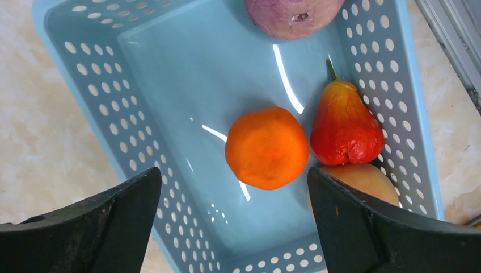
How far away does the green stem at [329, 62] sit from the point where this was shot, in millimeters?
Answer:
approximately 230 millimeters
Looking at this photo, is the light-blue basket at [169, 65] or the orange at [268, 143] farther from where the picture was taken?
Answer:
the light-blue basket
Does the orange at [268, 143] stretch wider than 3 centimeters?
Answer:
yep
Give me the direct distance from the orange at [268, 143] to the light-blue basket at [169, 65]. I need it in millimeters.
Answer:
approximately 120 millimeters
